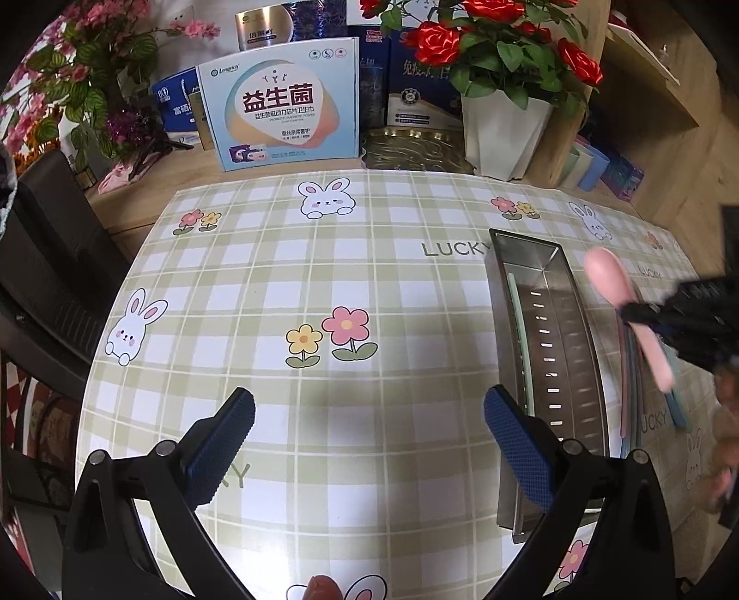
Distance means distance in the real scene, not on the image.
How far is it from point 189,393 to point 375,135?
1.917ft

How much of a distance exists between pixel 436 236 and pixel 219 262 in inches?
10.03

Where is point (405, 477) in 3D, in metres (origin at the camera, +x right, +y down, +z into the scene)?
(0.028, 0.126, 0.181)

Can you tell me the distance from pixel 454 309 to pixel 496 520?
0.20m

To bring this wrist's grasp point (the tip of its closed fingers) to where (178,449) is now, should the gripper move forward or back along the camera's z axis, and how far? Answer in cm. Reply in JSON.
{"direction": "back", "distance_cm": 6.8}

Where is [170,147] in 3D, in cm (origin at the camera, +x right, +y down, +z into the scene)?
(-54.7, -44.4, 55.4)

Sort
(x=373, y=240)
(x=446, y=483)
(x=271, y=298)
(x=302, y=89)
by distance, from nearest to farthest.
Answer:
(x=446, y=483) < (x=271, y=298) < (x=373, y=240) < (x=302, y=89)

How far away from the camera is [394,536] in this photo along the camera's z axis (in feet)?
0.51

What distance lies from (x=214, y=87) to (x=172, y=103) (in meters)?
0.30

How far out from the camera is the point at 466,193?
14.95 inches

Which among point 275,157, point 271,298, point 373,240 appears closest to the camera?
point 271,298

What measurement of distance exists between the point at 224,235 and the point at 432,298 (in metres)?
0.26

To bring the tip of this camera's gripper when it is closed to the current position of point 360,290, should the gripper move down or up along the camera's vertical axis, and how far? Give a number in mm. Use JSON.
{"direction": "up", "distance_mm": 51}

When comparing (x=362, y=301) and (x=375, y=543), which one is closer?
(x=375, y=543)

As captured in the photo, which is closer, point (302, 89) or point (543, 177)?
point (302, 89)

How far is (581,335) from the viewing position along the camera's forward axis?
214 millimetres

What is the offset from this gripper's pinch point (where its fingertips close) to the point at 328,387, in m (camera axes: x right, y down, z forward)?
(-0.031, 0.030, 0.089)

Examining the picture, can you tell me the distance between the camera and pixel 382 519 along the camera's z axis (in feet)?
0.53

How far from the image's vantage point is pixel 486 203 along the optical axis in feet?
1.21

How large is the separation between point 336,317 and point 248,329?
0.270ft

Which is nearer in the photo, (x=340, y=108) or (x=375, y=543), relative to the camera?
(x=375, y=543)

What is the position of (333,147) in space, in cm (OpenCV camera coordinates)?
(-6.3, -29.0, 45.8)

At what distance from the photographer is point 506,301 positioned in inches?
8.86

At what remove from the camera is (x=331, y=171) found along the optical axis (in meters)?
0.40

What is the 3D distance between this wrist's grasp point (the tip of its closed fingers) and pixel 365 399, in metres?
0.09

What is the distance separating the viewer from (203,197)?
0.37m

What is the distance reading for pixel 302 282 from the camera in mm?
278
